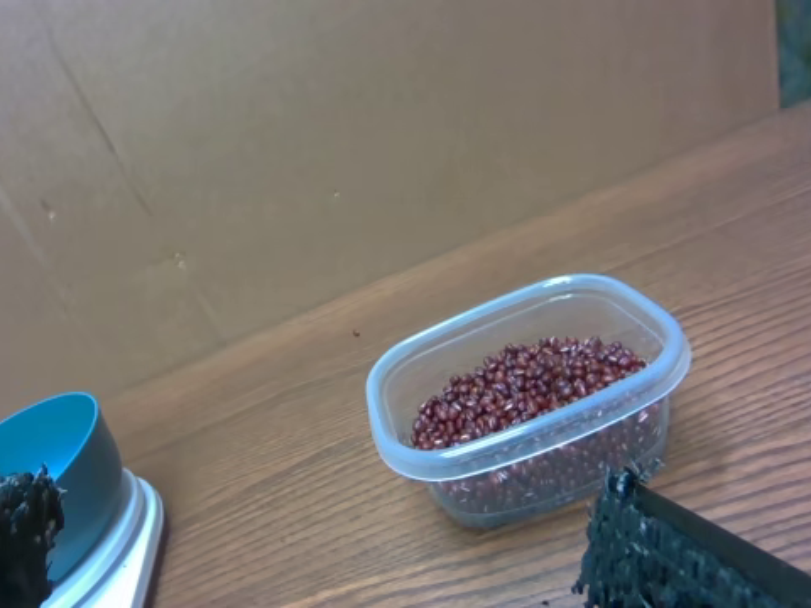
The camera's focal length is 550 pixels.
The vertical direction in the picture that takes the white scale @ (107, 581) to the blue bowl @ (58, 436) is up.
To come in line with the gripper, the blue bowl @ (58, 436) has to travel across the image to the right.
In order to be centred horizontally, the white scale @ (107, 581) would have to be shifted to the right.
